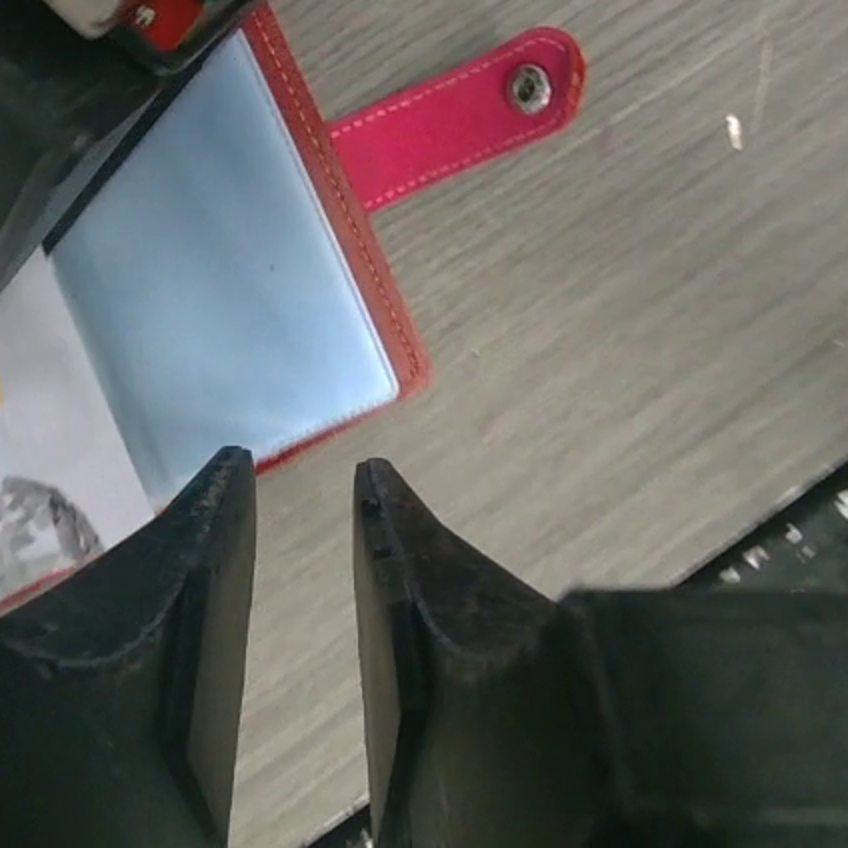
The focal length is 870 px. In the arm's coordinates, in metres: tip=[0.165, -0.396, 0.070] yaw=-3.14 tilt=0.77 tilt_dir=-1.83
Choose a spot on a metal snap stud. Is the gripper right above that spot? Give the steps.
Metal snap stud: pixel (529, 83)
Where the gripper would land: (256, 430)
Error right in the picture ≈ 0.052 m
Error up in the picture ≈ 0.073 m
Picture right, in the arm's axes = (cos(yaw), sin(yaw)) = (cos(-3.14), sin(-3.14)) = (-1.000, -0.002)
Picture up, in the arm's axes = (-sin(yaw), cos(yaw)) = (0.002, -1.000)
Move = error right × picture right + error up × picture up = 0.052 × (-1.000, -0.002) + 0.073 × (0.002, -1.000) = (-0.052, -0.073) m
Goal = tip + move = (0.165, -0.396) + (-0.052, -0.073) = (0.113, -0.469) m
Length of the move = √((-0.052)² + (-0.073)²) = 0.090 m
Lined up (within 0.02 m)? 0.090 ≥ 0.02, so no
